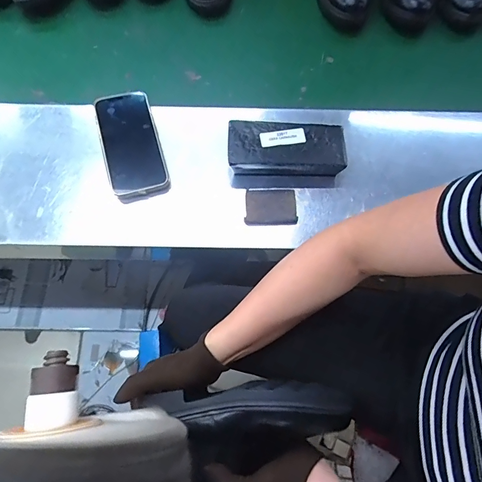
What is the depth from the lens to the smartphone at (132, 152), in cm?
50.7
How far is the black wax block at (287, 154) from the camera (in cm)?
49.9
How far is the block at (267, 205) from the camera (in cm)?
48.8
